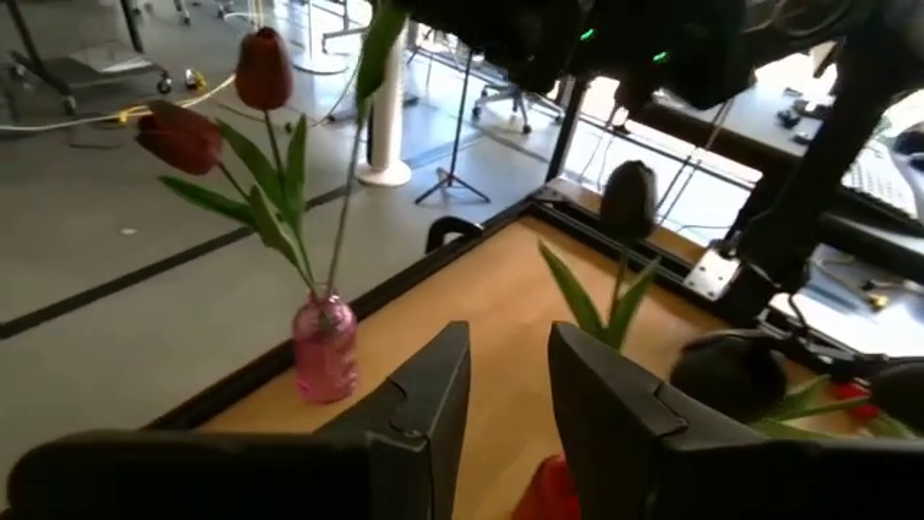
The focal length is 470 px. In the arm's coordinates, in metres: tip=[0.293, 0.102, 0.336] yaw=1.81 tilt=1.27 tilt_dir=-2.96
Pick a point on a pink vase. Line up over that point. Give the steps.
Pink vase: pixel (325, 347)
Spot straight below the gripper: below the image
Error right in the image ≈ -0.099 m
Error up in the image ≈ 0.223 m
Image right, in the arm's axes = (cos(yaw), sin(yaw)) = (cos(1.81), sin(1.81)) = (-0.237, 0.972)
Image up, in the arm's axes = (-sin(yaw), cos(yaw)) = (-0.972, -0.237)
Move = error right × image right + error up × image up = -0.099 × (-0.237, 0.972) + 0.223 × (-0.972, -0.237) = (-0.193, -0.149) m
New position = tip + move = (0.293, 0.102) + (-0.193, -0.149) = (0.100, -0.047) m
Length of the move = √((-0.193)² + (-0.149)²) = 0.244 m
Lined up before the move (within 0.02 m)? 0.244 ≥ 0.02, so no
